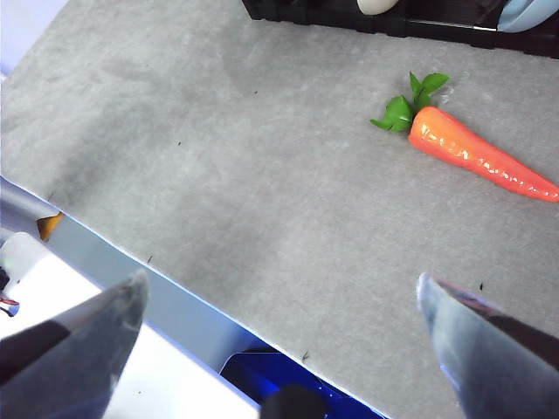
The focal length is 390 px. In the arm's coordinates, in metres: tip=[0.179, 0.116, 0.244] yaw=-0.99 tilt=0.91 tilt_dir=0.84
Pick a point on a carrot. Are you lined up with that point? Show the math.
Carrot: at (438, 134)
Spot straight below the gripper: (370, 366)
Gap right in the image ≈ 0.083 m
Gap up in the image ≈ 0.192 m
Image right, in the arm's axes = (cos(yaw), sin(yaw)) = (cos(-0.99), sin(-0.99)) = (0.549, -0.836)
Image up, in the arm's axes = (-sin(yaw), cos(yaw)) = (0.836, 0.549)
Move = gap right × image right + gap up × image up = 0.083 × (0.549, -0.836) + 0.192 × (0.836, 0.549) = (0.206, 0.036) m
New position = tip + move = (0.179, 0.116) + (0.206, 0.036) = (0.385, 0.152) m
Distance to move = √(0.206² + 0.036²) = 0.209 m
Lined up (within 0.02 m)? 0.209 ≥ 0.02, so no
